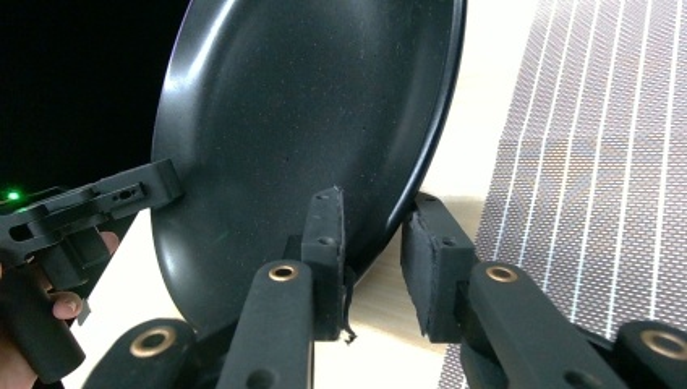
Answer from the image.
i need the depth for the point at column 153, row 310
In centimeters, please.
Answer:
about 36.0 cm
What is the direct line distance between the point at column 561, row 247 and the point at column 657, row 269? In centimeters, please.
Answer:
about 3.5 cm
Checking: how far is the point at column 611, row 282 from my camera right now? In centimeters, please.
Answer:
about 15.1 cm
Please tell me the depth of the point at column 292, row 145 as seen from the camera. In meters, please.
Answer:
about 0.179 m
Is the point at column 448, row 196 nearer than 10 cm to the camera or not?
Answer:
no
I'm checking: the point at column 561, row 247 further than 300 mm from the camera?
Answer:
no
